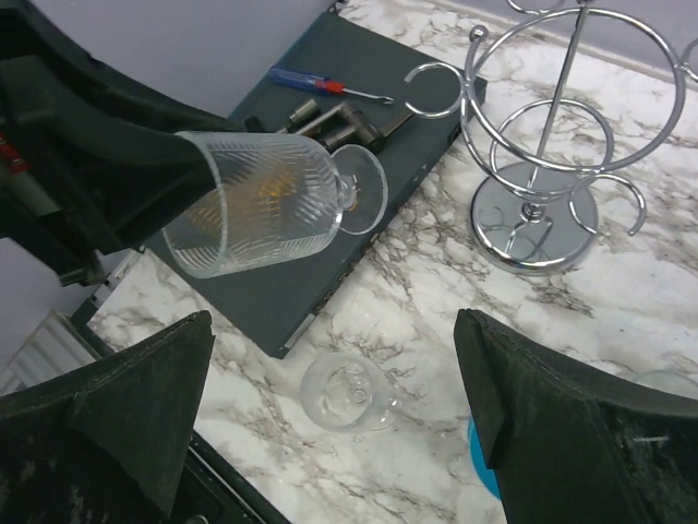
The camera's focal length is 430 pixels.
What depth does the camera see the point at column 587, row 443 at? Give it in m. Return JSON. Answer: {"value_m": 0.070}
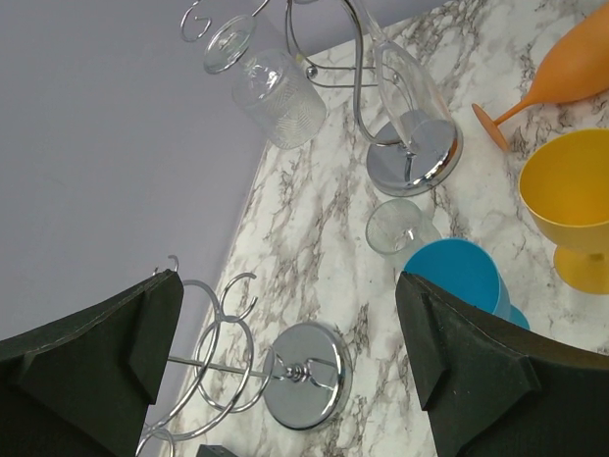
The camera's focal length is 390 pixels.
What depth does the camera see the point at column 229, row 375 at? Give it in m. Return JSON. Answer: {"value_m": 0.634}
